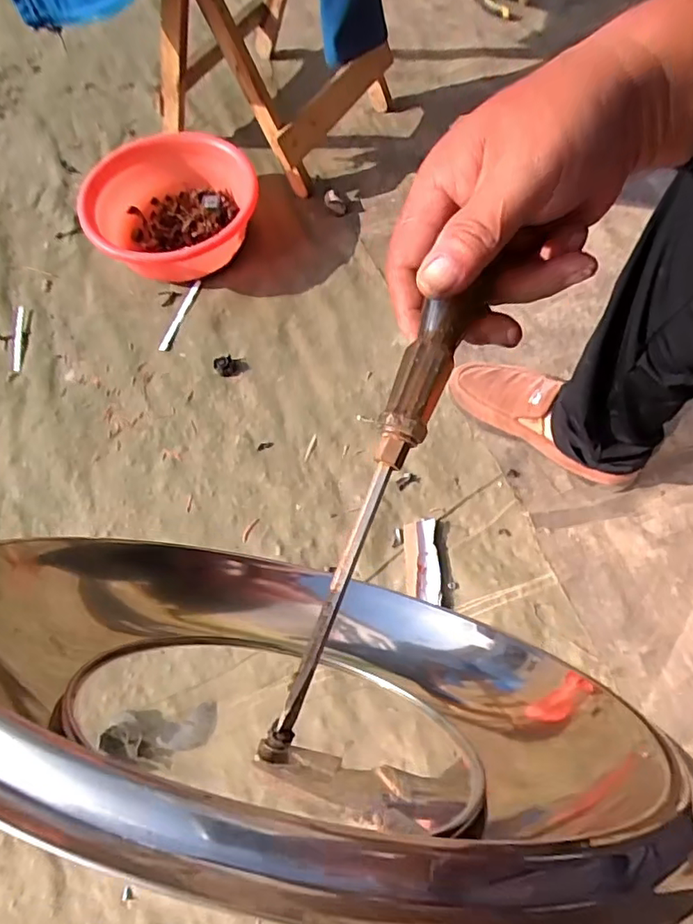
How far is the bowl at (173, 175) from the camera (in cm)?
84.2
